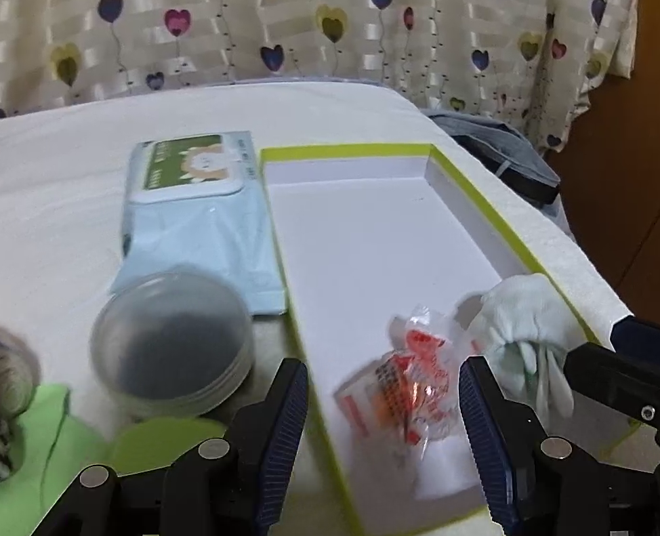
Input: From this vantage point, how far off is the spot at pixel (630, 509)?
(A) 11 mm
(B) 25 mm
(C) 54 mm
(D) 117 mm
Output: (C)
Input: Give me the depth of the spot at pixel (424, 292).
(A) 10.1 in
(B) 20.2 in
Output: (A)
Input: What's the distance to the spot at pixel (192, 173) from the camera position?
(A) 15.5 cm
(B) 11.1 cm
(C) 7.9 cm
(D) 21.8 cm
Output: (D)
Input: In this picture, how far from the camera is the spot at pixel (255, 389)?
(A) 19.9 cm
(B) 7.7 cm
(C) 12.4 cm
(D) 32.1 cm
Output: (A)
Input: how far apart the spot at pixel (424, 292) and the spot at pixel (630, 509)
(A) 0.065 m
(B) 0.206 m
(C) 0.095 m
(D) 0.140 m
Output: (B)
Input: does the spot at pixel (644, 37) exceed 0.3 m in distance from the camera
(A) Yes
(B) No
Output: (A)
